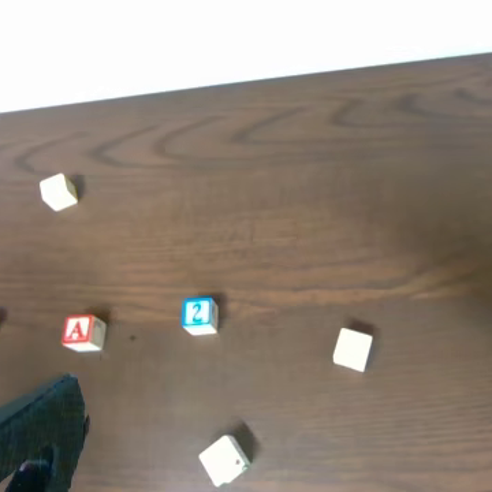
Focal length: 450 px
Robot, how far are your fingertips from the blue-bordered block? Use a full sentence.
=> The straight-line distance between the gripper tips and the blue-bordered block is 0.372 meters.
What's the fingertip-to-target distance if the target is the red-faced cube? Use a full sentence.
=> The gap from the gripper tips to the red-faced cube is around 0.425 meters.
